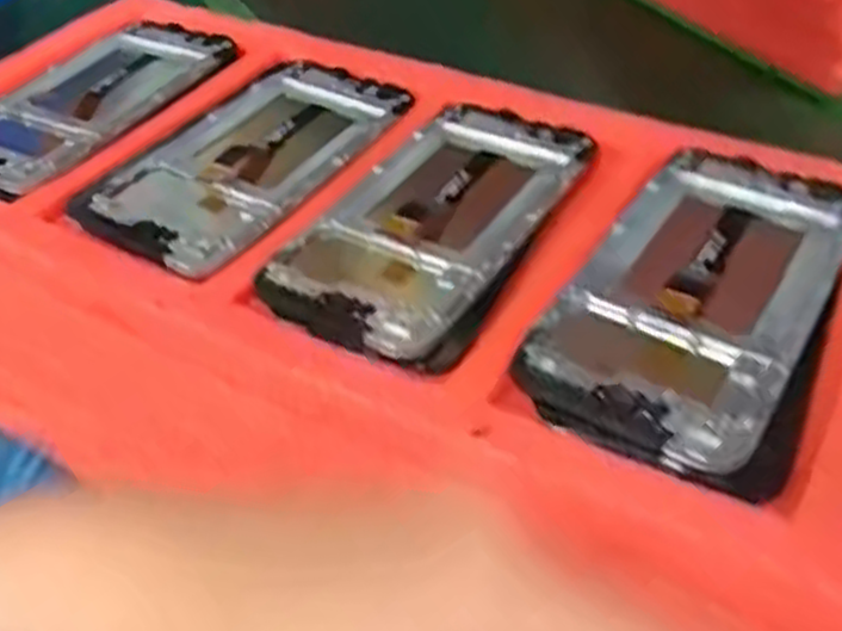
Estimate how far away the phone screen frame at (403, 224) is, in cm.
35.1
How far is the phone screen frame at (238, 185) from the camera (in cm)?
39.5
